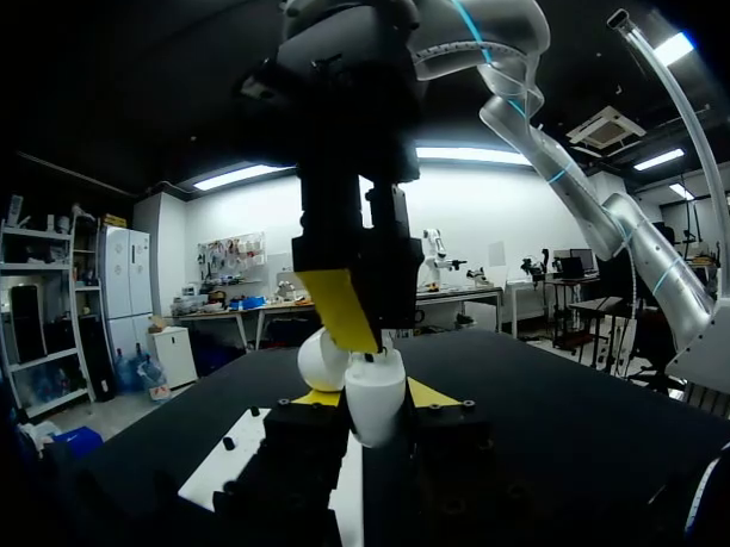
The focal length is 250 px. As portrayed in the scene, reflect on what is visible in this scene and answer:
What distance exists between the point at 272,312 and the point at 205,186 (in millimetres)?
2058

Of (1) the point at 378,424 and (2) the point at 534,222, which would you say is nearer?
(1) the point at 378,424

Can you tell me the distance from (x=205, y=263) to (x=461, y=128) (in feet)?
12.898

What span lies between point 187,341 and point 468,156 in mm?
4008

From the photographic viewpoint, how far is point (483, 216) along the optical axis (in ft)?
10.057

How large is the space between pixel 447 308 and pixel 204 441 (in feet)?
10.065

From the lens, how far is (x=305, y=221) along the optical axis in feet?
0.269

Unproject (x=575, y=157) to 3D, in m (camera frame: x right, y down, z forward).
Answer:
(3.342, -1.953, 2.670)

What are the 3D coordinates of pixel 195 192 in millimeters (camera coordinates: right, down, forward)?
(-2724, -1319, 3205)

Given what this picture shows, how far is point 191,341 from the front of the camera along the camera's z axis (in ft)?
8.256

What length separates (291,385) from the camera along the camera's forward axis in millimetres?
391

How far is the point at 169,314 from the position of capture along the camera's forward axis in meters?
2.671

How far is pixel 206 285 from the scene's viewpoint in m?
3.076

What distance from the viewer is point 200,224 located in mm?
3212

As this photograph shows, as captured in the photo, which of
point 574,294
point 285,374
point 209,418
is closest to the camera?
point 209,418

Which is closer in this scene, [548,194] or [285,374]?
[285,374]

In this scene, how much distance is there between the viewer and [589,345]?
1999 mm

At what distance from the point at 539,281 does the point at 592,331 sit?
116.4 cm

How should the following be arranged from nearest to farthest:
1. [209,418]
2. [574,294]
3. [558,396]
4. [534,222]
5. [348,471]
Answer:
[348,471] → [558,396] → [209,418] → [574,294] → [534,222]

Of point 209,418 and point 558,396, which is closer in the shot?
point 558,396

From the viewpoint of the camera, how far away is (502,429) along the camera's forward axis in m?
0.195

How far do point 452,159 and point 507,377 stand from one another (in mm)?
3508

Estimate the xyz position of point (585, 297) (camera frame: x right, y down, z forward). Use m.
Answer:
(2.951, 0.280, 2.417)
